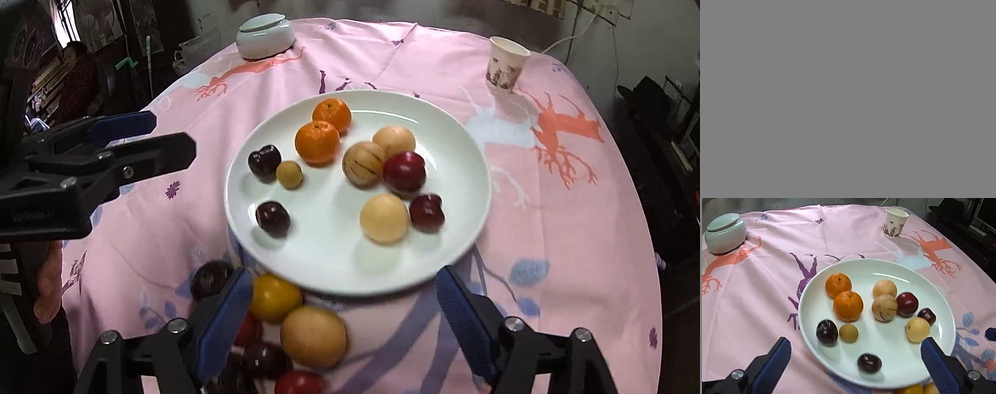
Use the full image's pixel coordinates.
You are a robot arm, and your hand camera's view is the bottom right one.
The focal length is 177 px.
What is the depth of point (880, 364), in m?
0.209
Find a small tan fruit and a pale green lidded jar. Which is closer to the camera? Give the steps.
Small tan fruit: at (849, 333), depth ~ 23.7 cm
Pale green lidded jar: at (725, 233), depth ~ 36.1 cm
Depths: 23.7 < 36.1
Closer: small tan fruit
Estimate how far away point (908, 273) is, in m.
0.352
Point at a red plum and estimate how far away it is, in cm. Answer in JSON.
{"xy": [908, 304], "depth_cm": 27.6}
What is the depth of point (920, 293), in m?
0.333
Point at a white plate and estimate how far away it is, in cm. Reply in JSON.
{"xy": [896, 354], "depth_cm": 24.3}
